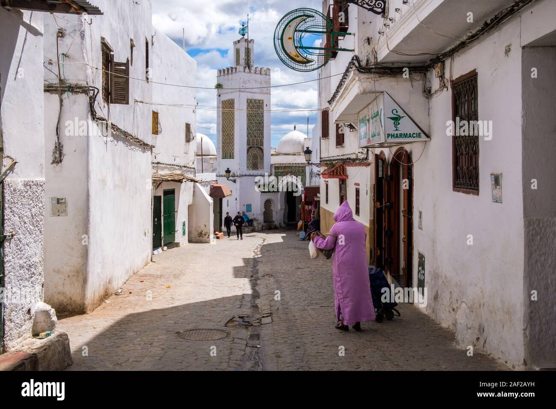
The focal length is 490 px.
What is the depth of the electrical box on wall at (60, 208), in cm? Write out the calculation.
Edges: (59, 197), (59, 216)
Real size ≈ 28.7 cm
Size in the image = 216 - 197 = 19 px
Depth = focal length × real size / size in the image = 490 × 28.7 / 19 = 740.2 cm
